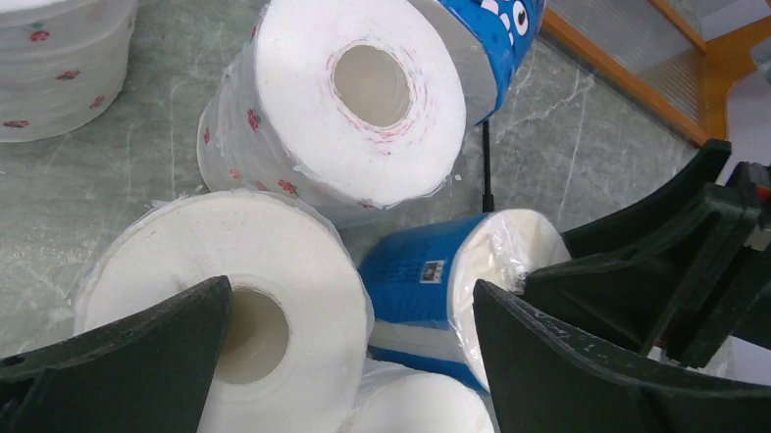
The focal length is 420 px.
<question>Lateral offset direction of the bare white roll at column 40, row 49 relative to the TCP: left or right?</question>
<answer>The bare white roll at column 40, row 49? left.</answer>
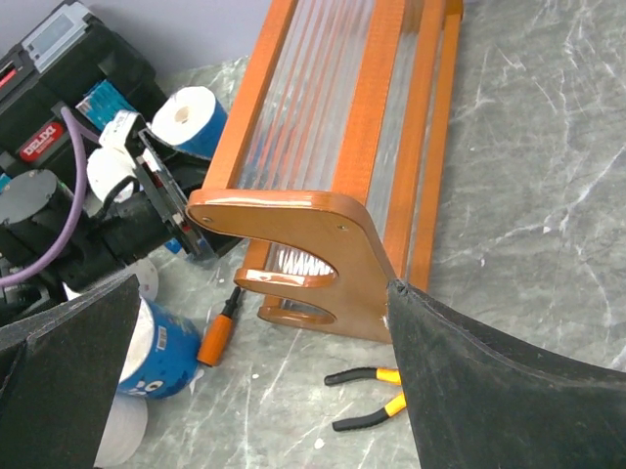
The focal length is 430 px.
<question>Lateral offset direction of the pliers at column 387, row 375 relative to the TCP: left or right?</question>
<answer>The pliers at column 387, row 375? right.</answer>
